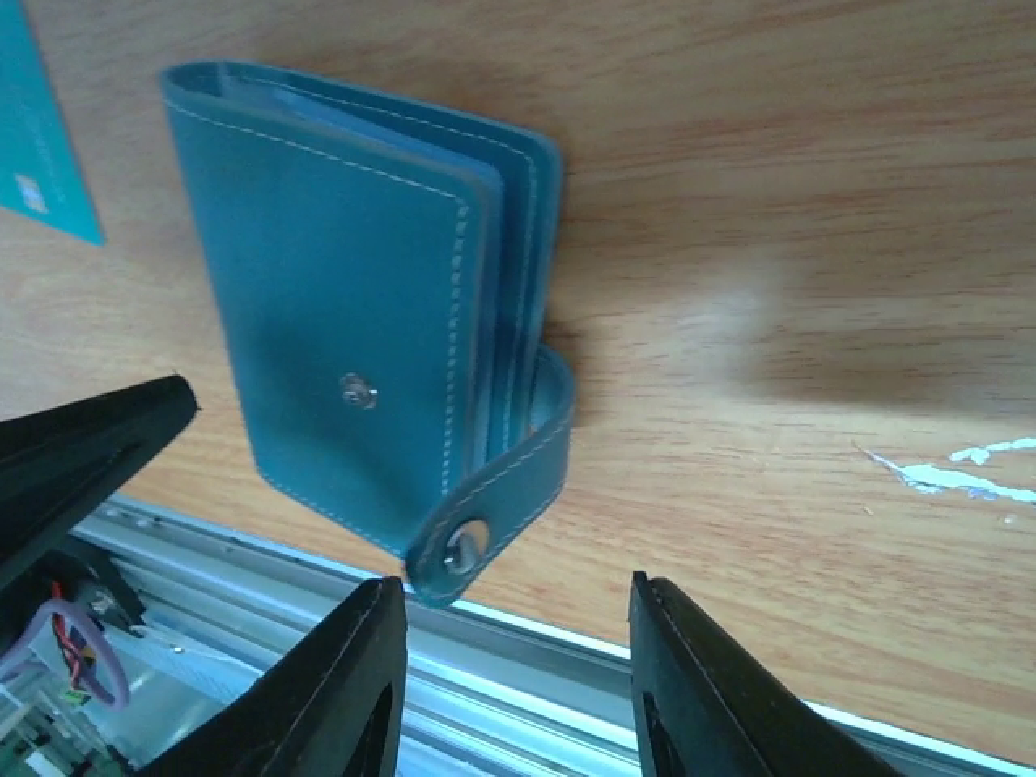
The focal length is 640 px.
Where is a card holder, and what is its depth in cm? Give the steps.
Pixel: (379, 227)
Opposite edges: (351, 84), (469, 582)
Size in pixels = √((469 - 351)² + (582 - 84)²) = 512 px
Actual size ≈ 8.8 cm
Depth = focal length × actual size / size in pixels = 640 × 8.8 / 512 = 11.0 cm
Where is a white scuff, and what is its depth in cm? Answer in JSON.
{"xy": [973, 454], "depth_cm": 10.1}
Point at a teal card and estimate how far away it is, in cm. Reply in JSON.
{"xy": [41, 182], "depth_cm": 18.4}
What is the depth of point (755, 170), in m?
0.093
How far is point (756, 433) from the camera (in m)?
0.117
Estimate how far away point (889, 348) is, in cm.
9.8
